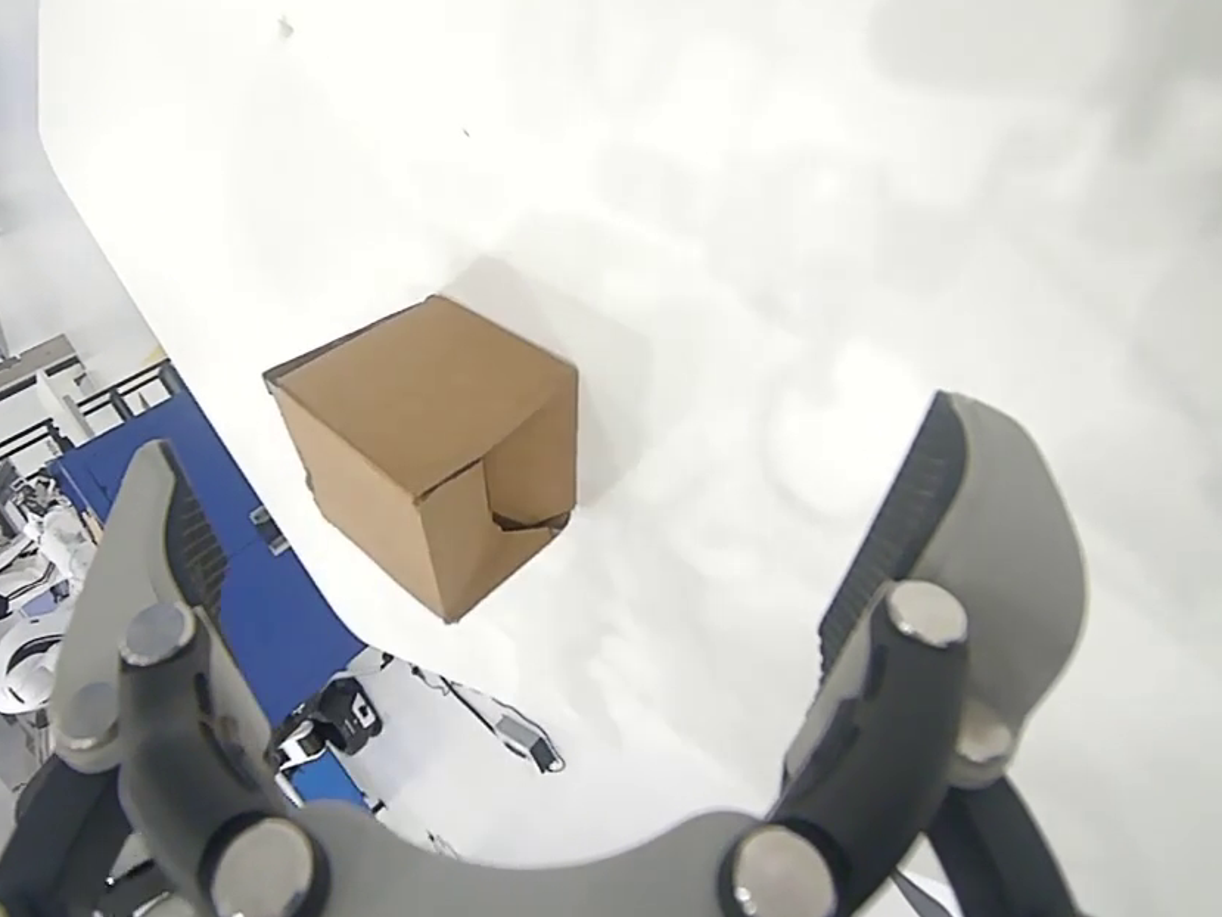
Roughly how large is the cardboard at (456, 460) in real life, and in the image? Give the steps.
Physical span ≈ 11.3 cm
Edges: (391, 316), (509, 575)
Span in the image = √((509 - 391)² + (575 - 316)²) = 285 px
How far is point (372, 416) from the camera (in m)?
0.243
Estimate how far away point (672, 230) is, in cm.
20.2
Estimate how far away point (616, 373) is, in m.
0.248
